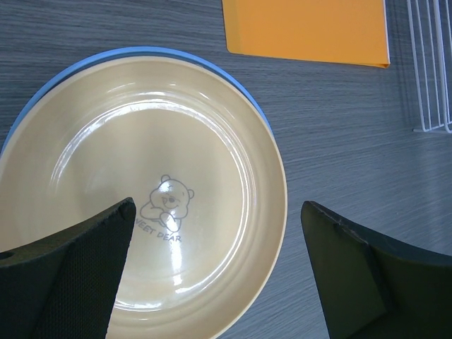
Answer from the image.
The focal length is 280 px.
### Left or right: where is the light blue plate @ <152, 51> relative to the jaws? Tell me briefly.
My answer: left.

### Along the direction of approach, how far does the light blue plate @ <152, 51> lie ahead of the tips? Tell me briefly.
95 mm more.

